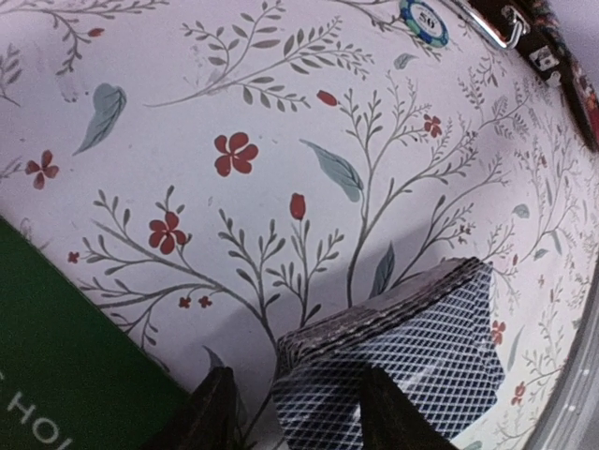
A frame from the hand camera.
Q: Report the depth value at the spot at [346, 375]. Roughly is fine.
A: 3 inches
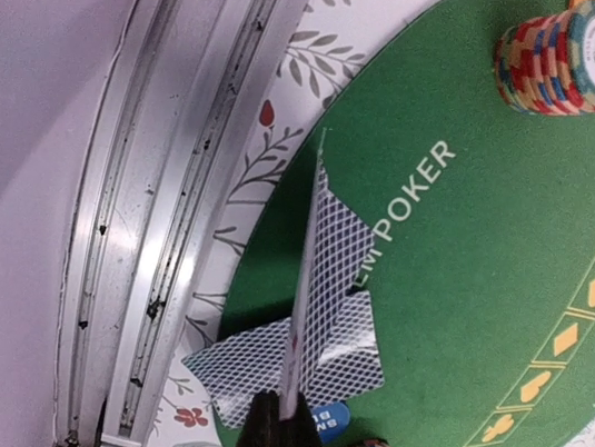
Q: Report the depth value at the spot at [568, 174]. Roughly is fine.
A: 6 inches
